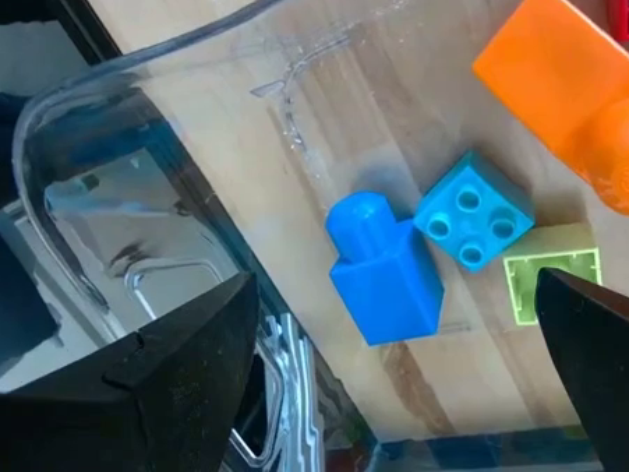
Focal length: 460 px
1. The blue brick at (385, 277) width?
41 mm
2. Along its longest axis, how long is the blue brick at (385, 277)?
63 mm
